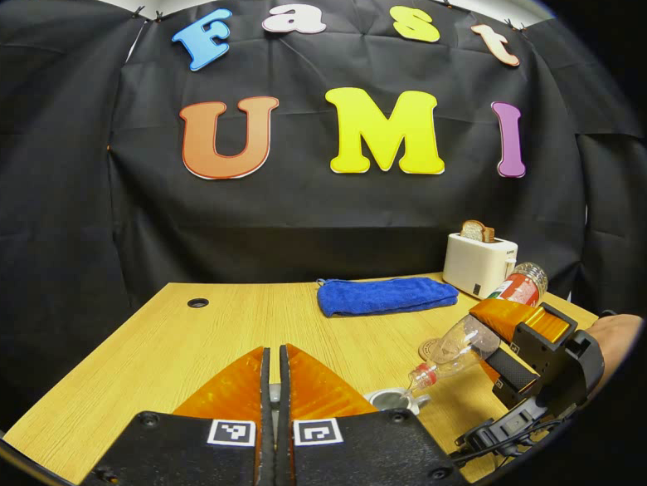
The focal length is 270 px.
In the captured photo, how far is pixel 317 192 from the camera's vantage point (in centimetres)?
69.6

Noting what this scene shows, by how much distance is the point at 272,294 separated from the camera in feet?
2.127

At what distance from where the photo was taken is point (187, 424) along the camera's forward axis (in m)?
0.058

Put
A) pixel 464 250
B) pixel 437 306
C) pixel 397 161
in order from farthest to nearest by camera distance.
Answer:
pixel 397 161 → pixel 464 250 → pixel 437 306

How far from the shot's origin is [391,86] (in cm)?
65.2

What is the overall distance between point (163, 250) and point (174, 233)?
78 millimetres

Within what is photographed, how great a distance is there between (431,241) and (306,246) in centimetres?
37.1

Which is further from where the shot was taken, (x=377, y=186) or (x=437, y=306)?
(x=377, y=186)

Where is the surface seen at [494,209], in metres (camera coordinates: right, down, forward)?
(0.568, -0.116, 0.733)

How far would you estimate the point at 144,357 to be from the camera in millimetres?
324

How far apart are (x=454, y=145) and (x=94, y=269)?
116.0cm

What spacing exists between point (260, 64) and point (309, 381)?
0.907 m

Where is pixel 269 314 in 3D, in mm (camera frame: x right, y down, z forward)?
(-110, 174, 540)

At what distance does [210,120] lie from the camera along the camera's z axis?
65.2cm

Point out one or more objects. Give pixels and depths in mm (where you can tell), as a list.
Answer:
- tilted bottle [469, 339]
- table [163, 342]: 382 mm
- blue towel [386, 295]: 588 mm
- white toaster [479, 261]: 584 mm

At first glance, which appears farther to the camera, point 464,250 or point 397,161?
point 397,161

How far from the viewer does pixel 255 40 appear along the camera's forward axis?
0.620 meters

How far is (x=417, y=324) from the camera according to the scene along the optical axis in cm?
50.0
